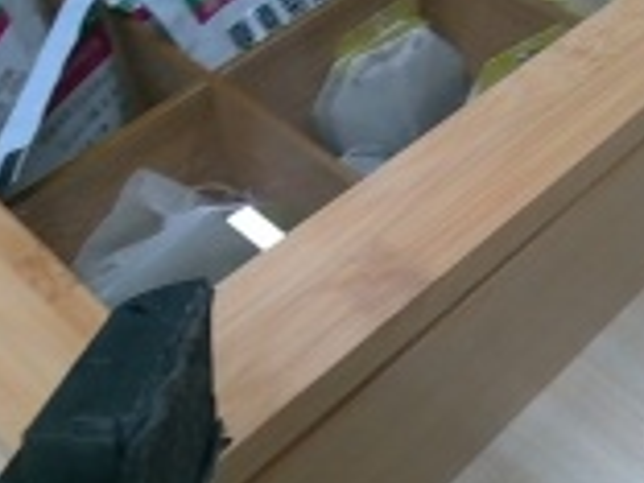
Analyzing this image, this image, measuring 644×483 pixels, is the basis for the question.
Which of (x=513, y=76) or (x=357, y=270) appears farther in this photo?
(x=513, y=76)

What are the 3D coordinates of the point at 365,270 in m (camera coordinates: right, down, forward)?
(0.007, 0.005, 0.141)

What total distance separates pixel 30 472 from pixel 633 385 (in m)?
0.189

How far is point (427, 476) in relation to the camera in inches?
7.69

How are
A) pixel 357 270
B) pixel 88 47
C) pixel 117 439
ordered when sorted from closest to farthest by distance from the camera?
1. pixel 117 439
2. pixel 357 270
3. pixel 88 47

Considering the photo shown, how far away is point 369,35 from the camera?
0.735 feet

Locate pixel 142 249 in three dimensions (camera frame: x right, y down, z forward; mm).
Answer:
(-36, 2, 184)

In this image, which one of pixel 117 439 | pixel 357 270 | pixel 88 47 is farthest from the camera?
pixel 88 47

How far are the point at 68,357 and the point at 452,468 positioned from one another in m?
0.107

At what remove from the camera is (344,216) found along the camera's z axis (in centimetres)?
14.8

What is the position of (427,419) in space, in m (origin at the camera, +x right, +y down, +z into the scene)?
(0.021, 0.035, 0.173)

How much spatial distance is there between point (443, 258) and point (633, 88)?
0.056 metres

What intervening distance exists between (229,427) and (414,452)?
0.067 m

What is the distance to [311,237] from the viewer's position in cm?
14.5

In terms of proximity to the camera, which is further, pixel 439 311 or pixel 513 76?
pixel 513 76

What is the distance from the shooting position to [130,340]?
3.34 inches

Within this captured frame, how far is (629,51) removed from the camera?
174 millimetres

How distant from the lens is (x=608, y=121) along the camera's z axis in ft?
0.530

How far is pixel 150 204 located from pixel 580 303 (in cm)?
10.1

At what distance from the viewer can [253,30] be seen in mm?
222

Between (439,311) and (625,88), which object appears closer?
(439,311)

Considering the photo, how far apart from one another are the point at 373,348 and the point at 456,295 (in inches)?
0.79

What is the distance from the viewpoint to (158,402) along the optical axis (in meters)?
0.075
